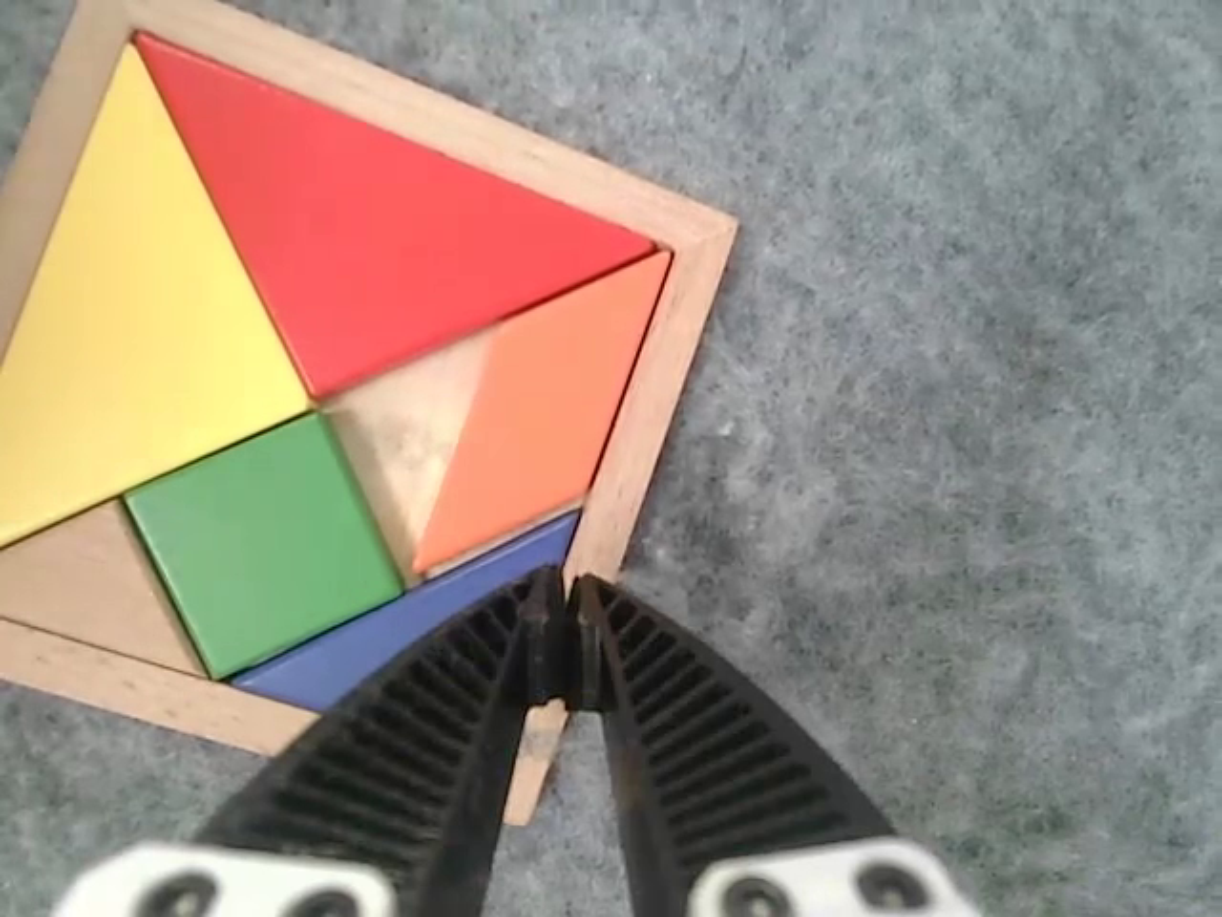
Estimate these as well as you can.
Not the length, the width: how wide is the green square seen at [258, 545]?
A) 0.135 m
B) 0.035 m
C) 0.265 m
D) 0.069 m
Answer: B)
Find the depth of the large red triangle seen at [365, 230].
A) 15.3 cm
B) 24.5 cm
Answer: A)
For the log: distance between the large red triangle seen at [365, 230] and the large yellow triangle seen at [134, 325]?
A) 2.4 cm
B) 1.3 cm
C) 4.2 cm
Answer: C)
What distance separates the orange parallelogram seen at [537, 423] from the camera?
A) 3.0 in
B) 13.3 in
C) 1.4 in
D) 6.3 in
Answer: D)
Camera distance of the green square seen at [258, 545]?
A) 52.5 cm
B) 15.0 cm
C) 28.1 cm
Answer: B)
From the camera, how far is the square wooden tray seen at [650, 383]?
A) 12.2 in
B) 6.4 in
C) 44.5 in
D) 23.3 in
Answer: B)
